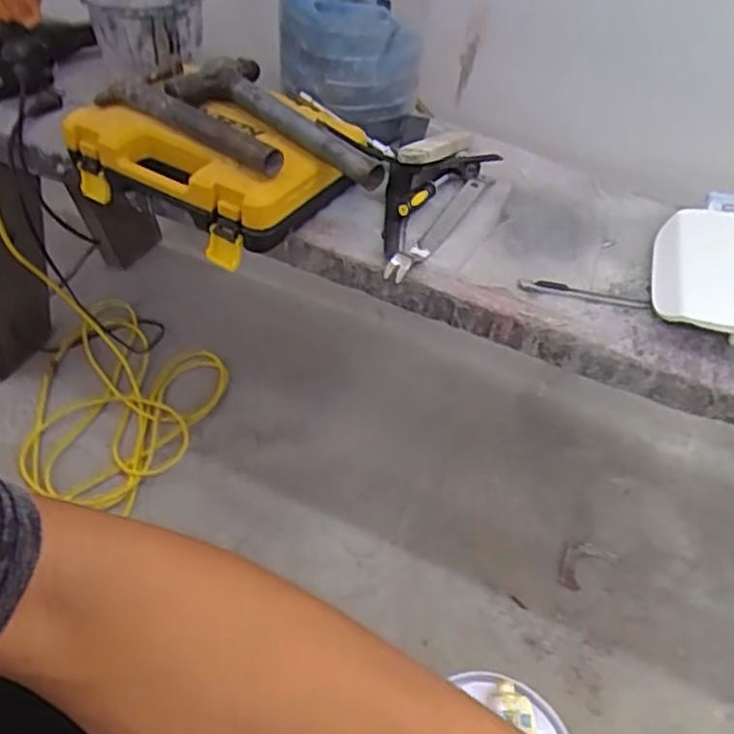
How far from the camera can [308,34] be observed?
2.390 feet

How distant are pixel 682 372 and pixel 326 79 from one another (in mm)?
470

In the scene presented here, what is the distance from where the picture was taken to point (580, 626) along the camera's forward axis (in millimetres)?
889

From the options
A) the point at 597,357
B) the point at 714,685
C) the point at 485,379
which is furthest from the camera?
the point at 485,379

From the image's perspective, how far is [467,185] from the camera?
2.530 ft

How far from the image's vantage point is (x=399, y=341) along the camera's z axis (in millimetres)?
1224

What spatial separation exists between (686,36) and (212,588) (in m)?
0.98

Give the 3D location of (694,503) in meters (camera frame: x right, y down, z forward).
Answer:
(0.480, 0.199, 1.035)

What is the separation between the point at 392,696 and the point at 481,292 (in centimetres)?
43.5

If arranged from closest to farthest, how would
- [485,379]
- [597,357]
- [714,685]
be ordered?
[597,357] → [714,685] → [485,379]

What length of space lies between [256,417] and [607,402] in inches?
21.79

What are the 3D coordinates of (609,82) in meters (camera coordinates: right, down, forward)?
(0.365, -0.427, 1.062)

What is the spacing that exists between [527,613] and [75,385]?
0.75 metres

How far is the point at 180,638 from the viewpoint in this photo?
0.931 ft

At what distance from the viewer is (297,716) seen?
28.2 centimetres

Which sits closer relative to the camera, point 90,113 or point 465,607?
point 90,113

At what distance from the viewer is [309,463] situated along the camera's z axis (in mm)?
1029

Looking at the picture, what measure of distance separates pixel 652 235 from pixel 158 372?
0.77m

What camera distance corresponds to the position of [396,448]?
41.07 inches

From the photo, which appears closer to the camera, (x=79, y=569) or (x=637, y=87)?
(x=79, y=569)

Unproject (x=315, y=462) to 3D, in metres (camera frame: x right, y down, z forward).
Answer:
(-0.075, 0.139, 1.027)

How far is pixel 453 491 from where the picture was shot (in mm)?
991

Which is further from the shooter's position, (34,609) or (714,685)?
(714,685)
